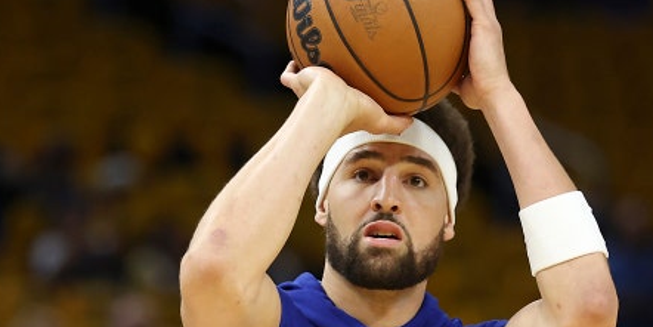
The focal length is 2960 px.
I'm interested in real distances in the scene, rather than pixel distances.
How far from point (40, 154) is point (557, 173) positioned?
1280 cm

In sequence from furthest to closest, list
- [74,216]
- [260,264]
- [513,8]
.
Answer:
[513,8], [74,216], [260,264]

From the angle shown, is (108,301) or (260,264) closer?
(260,264)

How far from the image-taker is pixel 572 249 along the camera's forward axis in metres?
7.28

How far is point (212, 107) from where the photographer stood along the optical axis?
983 inches

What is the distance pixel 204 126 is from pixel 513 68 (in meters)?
4.84

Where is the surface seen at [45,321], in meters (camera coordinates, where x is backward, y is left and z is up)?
(-13.84, 1.31, -0.74)

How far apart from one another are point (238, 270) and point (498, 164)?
18457 millimetres

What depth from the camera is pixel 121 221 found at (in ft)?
65.6

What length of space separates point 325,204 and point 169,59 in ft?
62.4

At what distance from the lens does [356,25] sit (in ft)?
23.6

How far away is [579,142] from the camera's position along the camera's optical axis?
84.2 ft

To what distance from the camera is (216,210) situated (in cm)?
673

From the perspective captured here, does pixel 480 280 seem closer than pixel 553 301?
No

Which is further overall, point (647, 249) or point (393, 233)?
point (647, 249)

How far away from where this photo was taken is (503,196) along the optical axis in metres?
24.6

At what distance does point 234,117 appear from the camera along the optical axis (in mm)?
24476

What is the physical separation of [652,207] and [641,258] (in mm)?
6374

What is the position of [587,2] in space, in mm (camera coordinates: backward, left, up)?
(-30367, -2673, 1651)

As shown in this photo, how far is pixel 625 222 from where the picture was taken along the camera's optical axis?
748 inches

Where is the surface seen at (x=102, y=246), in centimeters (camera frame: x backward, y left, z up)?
(-1823, 138, -51)

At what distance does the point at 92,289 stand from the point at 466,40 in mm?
10859

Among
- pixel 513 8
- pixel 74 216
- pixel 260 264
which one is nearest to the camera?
pixel 260 264
